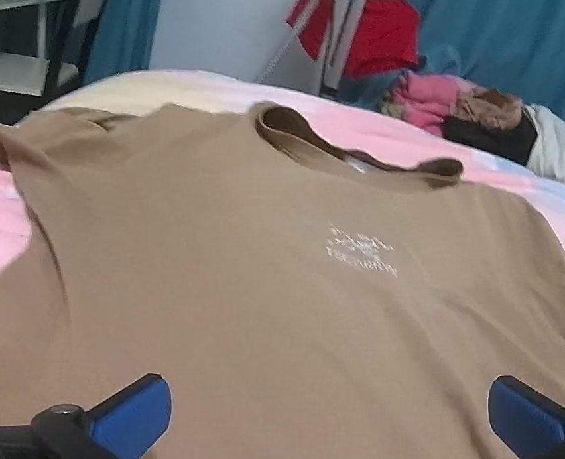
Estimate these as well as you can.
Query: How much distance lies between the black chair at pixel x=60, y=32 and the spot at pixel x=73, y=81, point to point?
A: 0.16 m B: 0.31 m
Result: B
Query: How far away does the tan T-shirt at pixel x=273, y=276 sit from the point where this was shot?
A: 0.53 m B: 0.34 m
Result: B
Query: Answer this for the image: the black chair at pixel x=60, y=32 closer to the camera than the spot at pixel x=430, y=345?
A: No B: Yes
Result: A
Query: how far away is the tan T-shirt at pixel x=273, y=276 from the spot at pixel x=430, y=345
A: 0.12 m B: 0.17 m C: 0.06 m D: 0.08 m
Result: A
